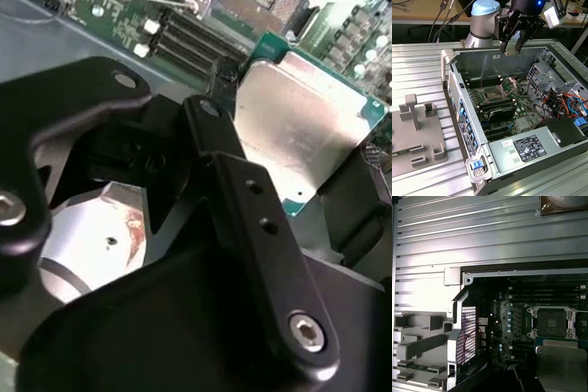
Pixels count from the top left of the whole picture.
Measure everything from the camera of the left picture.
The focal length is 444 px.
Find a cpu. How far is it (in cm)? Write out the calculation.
Pixel: (304, 122)
Edge pixels: (243, 76), (340, 163)
Size in pixels = √((340 − 243)² + (163 − 76)²) = 130 px
Physical size ≈ 4.5 cm
Distance = focal length × physical size ÷ size in pixels = 444 × 4.5 ÷ 130 = 15.4 cm
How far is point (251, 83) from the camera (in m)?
0.14
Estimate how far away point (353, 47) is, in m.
0.34
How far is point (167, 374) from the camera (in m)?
0.06
